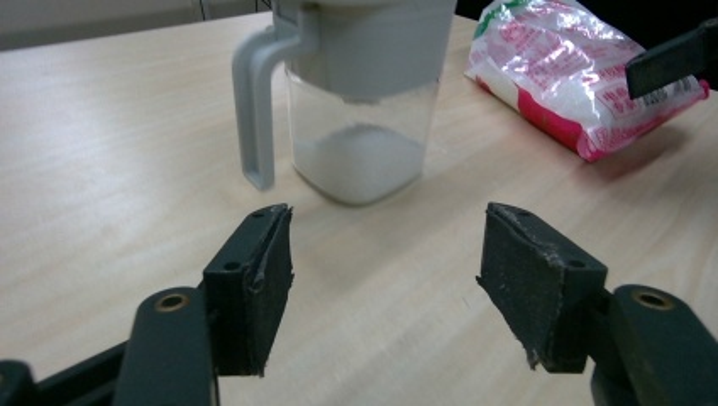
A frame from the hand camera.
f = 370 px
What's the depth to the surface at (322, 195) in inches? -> ~8.8 inches
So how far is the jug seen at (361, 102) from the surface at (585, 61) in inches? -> ~8.2 inches
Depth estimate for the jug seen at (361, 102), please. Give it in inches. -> ~6.7 inches
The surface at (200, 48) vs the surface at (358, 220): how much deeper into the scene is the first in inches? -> ~7.5 inches
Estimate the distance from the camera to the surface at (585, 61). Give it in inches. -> ~10.8 inches
